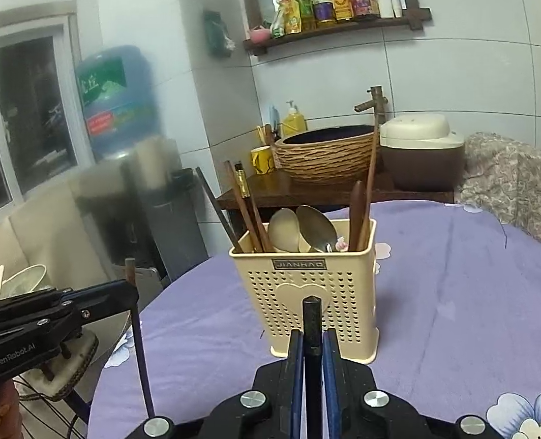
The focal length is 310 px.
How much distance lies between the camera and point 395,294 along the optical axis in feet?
1.364

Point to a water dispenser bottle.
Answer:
(113, 98)

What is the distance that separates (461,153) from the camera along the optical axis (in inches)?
27.43

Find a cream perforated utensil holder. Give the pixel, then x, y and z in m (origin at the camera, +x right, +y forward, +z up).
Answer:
[355,304], at (0.082, 0.289, -0.082)

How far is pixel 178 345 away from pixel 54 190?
98.3cm

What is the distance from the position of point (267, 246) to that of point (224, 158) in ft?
2.918

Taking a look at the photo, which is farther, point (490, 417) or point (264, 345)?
point (264, 345)

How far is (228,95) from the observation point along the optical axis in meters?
1.193

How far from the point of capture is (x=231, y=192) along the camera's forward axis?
1.172 meters

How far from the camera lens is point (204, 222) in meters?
1.275

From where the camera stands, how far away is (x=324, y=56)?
116.6 cm

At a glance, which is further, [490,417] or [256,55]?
[256,55]

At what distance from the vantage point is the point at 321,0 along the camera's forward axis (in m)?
0.994

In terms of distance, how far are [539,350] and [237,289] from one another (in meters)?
0.472

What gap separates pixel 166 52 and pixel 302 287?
3.564ft

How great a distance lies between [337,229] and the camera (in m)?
0.333

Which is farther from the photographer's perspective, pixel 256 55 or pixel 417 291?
pixel 256 55

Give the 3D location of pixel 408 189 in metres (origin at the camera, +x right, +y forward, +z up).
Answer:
(0.370, 0.792, 0.090)

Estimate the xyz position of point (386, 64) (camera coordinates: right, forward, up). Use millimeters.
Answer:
(431, 1069, 627)

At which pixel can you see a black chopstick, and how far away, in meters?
[313,413], 0.104 meters
